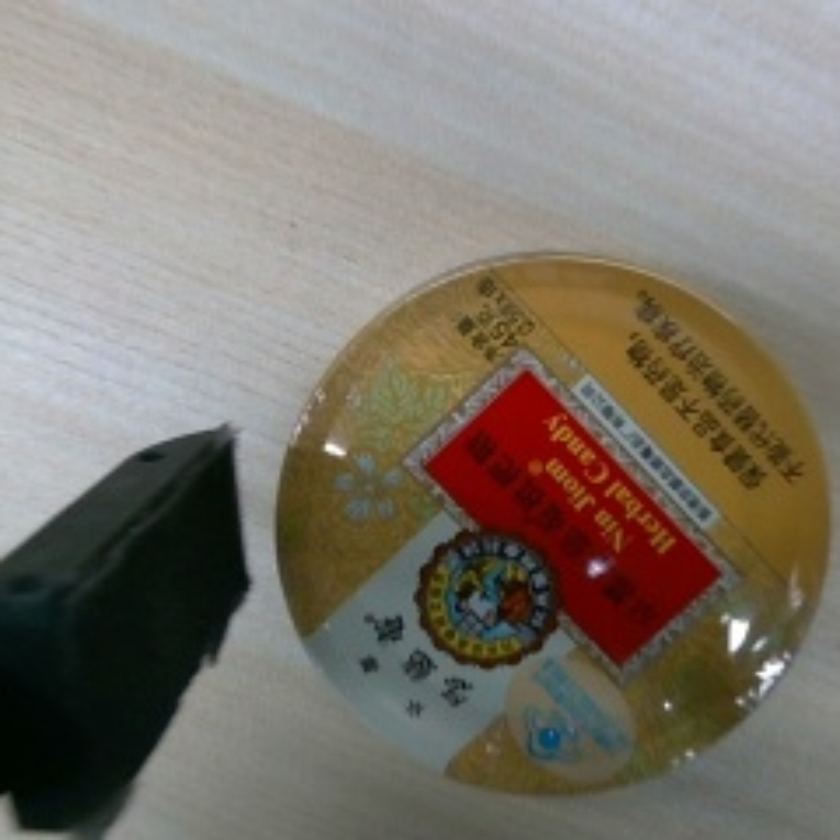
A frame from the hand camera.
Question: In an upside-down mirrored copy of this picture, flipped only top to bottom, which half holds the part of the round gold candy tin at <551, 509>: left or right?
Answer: right

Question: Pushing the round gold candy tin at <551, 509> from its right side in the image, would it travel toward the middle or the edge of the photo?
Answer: the middle

